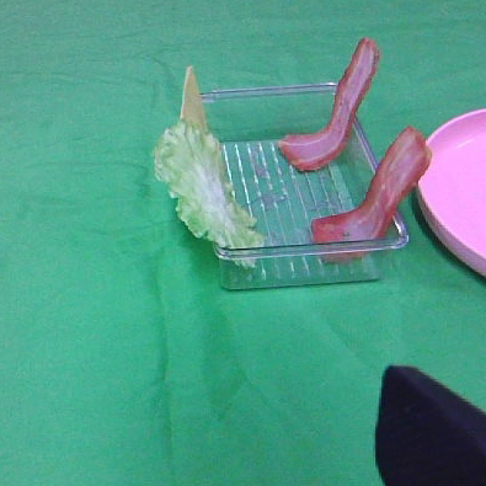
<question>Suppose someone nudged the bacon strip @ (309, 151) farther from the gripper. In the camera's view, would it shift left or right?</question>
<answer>right</answer>
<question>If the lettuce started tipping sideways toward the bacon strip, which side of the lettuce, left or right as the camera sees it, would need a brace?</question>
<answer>right</answer>
